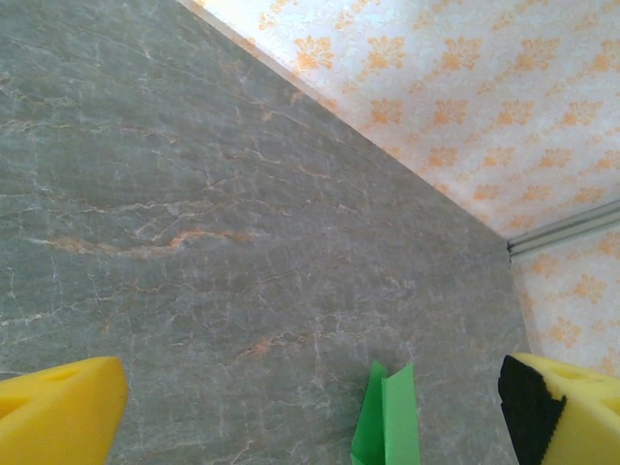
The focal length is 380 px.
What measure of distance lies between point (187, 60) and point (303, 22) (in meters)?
0.158

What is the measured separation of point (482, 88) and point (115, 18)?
0.463 meters

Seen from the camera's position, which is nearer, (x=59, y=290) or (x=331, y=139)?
(x=59, y=290)

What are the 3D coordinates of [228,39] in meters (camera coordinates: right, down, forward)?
(-0.093, -0.233, 0.455)

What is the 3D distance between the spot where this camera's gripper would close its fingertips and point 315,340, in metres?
0.281

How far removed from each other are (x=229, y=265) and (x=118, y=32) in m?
0.244

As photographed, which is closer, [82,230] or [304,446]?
[82,230]

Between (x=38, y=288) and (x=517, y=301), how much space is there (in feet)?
2.470

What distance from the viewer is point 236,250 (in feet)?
1.141

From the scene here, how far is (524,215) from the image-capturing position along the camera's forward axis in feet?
2.550

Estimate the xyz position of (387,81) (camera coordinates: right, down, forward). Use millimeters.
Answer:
(115, -211, 528)

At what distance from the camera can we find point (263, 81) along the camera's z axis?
46.8 centimetres

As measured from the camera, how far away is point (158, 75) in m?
0.366

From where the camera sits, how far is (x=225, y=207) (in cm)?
35.8

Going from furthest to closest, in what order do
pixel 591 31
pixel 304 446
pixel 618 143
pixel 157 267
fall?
pixel 618 143 → pixel 591 31 → pixel 304 446 → pixel 157 267

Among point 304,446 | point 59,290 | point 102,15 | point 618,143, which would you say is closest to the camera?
point 59,290

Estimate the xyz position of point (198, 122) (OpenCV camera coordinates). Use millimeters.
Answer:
(-106, -110, 376)

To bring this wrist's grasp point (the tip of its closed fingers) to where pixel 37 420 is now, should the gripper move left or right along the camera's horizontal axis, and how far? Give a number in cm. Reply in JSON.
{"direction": "left", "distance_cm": 5.0}

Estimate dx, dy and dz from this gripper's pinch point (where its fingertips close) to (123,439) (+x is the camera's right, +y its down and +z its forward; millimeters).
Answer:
(-116, 95, 144)

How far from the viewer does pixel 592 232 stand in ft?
2.466

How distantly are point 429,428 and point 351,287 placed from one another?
0.181 m

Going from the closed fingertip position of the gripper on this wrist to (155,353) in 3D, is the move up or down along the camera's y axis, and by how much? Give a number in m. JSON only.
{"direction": "down", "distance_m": 0.050}

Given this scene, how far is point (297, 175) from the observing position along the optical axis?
0.442 m

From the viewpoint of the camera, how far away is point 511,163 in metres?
0.651

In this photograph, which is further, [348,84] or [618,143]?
[618,143]

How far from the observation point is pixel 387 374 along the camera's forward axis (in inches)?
16.27

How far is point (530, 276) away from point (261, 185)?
2.296 ft
